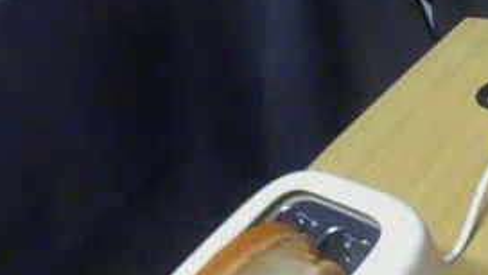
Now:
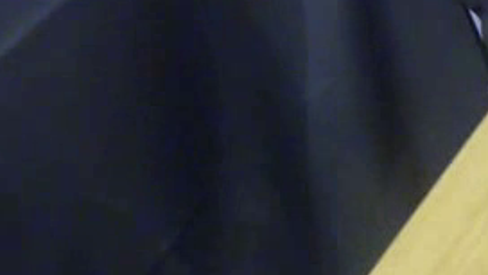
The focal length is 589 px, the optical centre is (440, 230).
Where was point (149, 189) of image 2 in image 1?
[106, 141]
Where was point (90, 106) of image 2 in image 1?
[60, 61]
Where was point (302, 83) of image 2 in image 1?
[258, 58]
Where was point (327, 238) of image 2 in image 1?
hidden
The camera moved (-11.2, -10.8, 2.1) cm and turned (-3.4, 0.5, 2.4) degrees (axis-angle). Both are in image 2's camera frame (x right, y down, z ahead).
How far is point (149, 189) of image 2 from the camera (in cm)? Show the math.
In image 1: (106, 141)
Lens distortion: too large to triangulate
Depth: about 71.8 cm
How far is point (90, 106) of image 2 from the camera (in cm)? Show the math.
In image 1: (60, 61)
Lens distortion: too large to triangulate
Depth: about 61.6 cm
